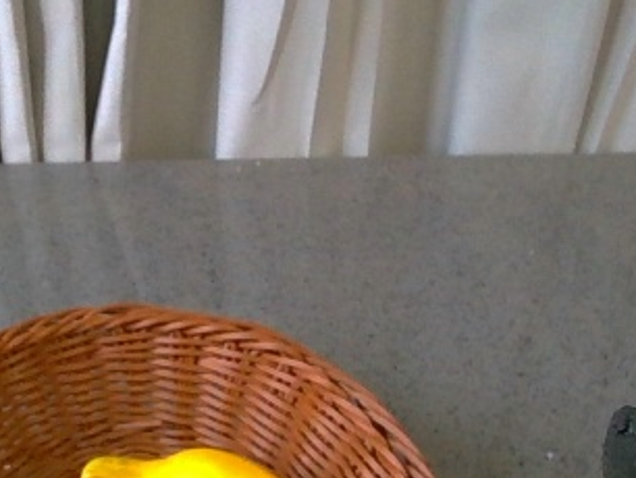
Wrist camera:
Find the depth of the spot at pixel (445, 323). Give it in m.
around 0.503 m
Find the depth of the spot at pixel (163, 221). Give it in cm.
around 57.8 cm
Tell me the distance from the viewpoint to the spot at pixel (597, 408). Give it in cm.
around 45.2 cm
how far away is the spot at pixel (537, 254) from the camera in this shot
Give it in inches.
around 22.5 in
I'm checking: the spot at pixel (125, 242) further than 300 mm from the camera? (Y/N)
Y
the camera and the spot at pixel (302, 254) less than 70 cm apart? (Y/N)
Y
